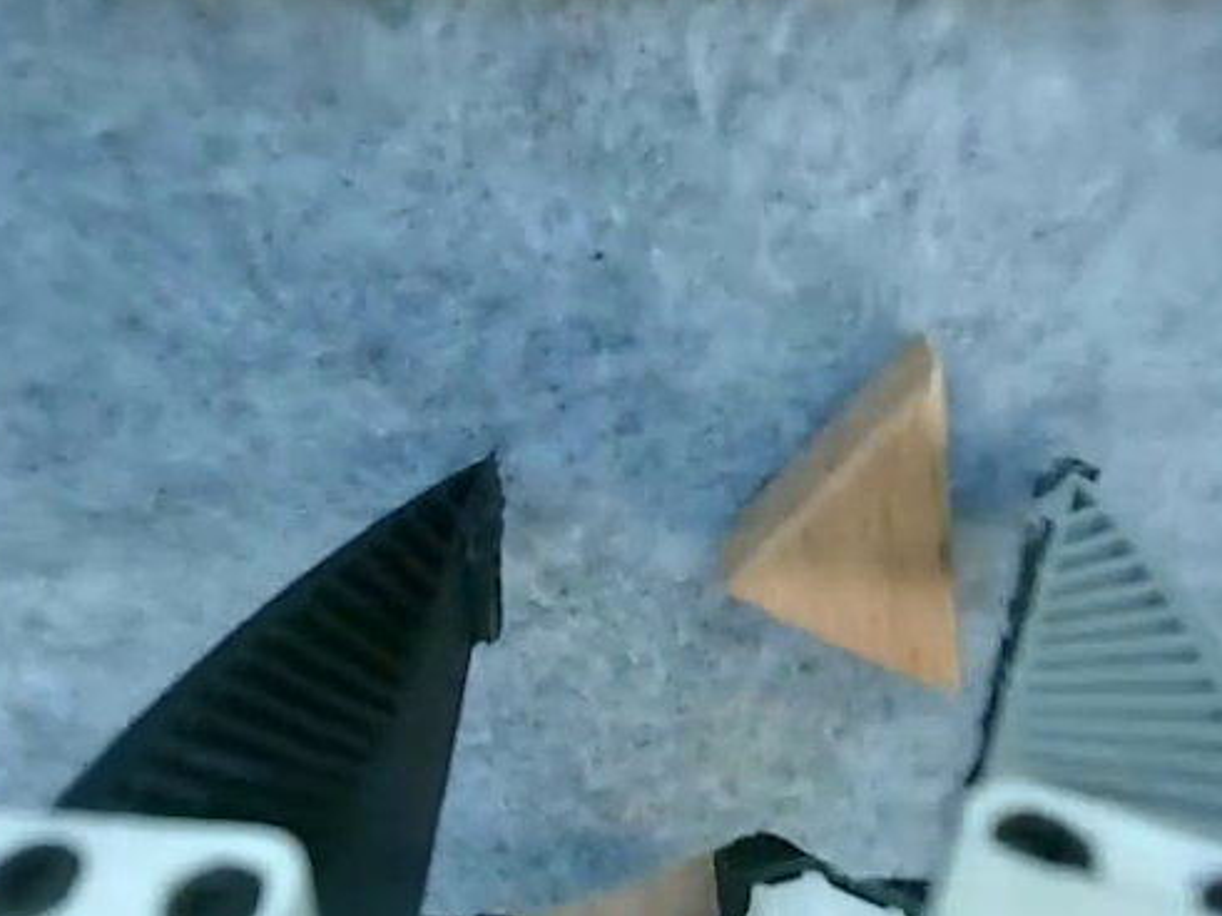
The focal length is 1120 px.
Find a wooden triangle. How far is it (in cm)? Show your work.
Position in the image: (839, 546)
Endpoints: (740, 523), (946, 513)
Size in the image = sqrt((946 - 740)**2 + (523 - 513)**2) = 206 px
Real size ~ 2.1 cm
Distance = focal length * real size / size in the image = 1120 * 2.1 / 206 = 11.4 cm
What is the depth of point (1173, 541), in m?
0.123
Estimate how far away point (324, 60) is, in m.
0.096
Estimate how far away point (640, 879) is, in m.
0.155
